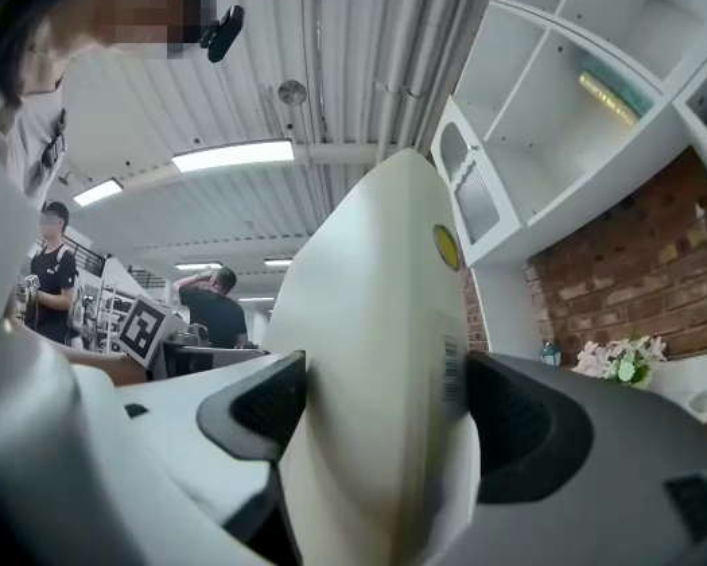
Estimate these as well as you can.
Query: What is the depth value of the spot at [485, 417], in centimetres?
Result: Approximately 8.4 centimetres.
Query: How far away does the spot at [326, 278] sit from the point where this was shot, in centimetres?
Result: Approximately 13.8 centimetres.
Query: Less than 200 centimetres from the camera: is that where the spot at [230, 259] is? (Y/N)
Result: N.
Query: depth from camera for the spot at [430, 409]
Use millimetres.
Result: Approximately 84 millimetres.
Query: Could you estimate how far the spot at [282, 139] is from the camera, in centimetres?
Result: Approximately 144.7 centimetres.
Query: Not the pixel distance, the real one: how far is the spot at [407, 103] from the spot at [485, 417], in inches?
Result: Approximately 68.6 inches.
